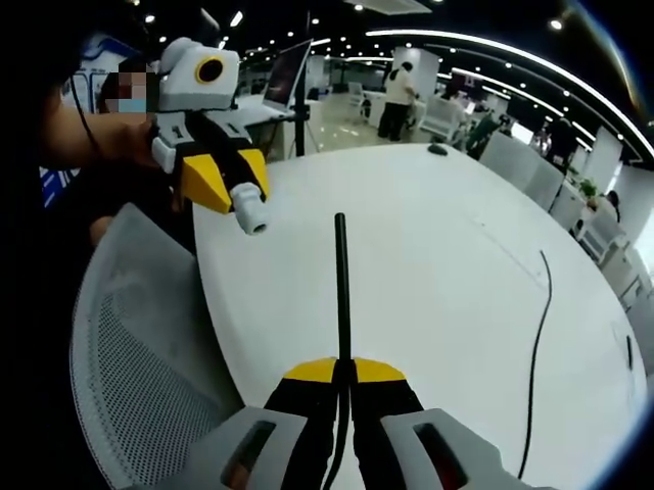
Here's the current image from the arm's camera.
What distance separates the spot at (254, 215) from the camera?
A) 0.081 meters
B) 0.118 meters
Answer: B
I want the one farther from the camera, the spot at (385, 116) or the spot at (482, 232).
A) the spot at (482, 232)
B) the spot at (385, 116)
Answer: B
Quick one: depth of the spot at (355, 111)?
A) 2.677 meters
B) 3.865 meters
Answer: B
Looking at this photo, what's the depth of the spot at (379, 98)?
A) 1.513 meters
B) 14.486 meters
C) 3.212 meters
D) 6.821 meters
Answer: C
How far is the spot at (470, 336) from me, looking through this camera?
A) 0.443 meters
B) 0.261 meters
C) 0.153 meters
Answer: B
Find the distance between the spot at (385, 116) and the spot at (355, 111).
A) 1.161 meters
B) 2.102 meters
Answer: A
